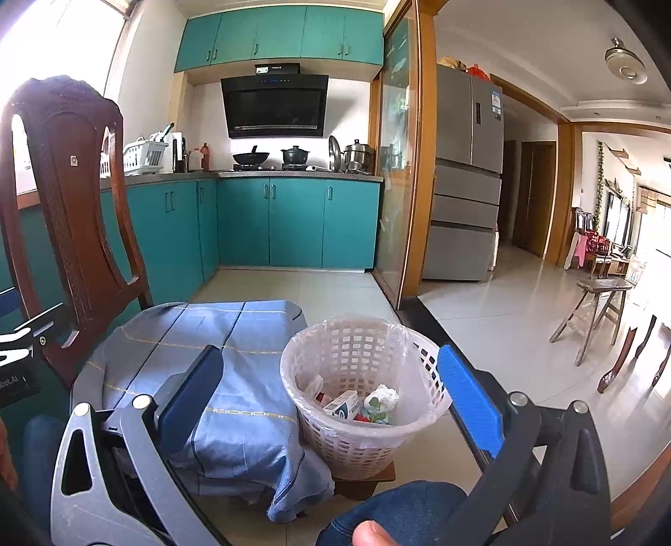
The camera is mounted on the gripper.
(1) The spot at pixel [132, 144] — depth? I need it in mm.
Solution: 816 millimetres, roughly.
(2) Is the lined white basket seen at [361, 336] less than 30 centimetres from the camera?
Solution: no
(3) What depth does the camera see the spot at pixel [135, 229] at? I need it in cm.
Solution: Somewhere near 82.5 centimetres.
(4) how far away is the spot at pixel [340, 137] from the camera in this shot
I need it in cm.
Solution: Its depth is about 219.1 centimetres.
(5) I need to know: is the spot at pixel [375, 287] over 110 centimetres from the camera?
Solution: yes
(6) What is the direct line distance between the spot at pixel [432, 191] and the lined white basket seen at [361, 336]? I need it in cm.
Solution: About 132.6 centimetres.
